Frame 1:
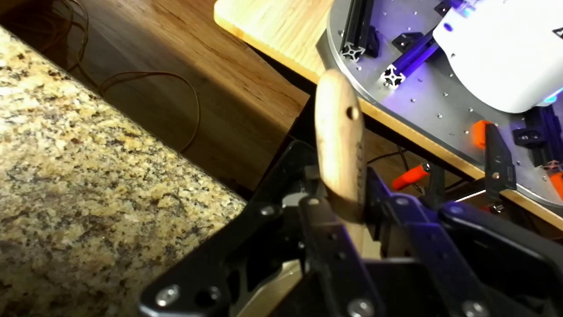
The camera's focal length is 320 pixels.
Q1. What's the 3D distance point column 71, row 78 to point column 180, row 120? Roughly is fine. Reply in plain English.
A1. I get 962 millimetres.

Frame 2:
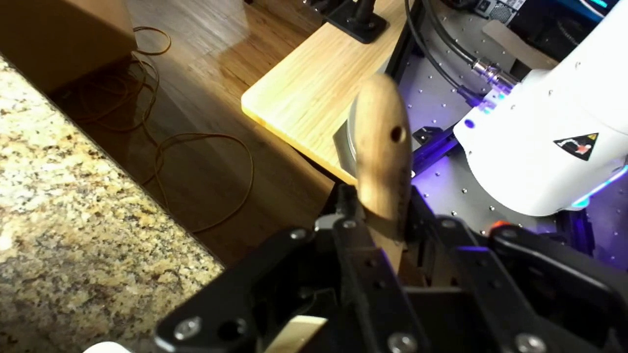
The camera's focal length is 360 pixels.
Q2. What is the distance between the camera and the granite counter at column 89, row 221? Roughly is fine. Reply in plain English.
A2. Roughly 393 millimetres.

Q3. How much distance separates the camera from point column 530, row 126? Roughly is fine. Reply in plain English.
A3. 379 millimetres from the camera.

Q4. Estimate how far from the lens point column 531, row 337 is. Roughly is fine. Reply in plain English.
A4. The depth is 74 millimetres.

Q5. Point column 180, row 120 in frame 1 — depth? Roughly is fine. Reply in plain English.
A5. 1285 millimetres from the camera.

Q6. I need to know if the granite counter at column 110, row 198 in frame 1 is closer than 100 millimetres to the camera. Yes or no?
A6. no

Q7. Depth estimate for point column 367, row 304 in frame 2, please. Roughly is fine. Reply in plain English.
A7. I'd estimate 83 millimetres.

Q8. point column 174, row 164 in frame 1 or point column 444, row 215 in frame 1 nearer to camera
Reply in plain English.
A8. Pretty sure it's point column 444, row 215 in frame 1.

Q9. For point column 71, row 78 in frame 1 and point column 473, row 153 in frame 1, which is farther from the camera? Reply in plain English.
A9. Point column 473, row 153 in frame 1, by depth.

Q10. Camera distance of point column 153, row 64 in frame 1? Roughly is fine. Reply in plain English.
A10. It's roughly 1350 millimetres from the lens.

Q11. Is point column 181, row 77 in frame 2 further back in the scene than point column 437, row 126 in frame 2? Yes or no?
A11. yes

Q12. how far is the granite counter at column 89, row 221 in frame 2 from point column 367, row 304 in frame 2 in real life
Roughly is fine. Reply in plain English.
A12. approx 405 millimetres

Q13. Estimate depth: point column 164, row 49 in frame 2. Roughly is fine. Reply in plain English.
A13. It's 1663 millimetres away.

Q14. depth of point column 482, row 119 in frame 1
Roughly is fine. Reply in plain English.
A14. Approximately 418 millimetres.

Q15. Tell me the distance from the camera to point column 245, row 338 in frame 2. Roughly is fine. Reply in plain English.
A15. Estimated at 81 millimetres.

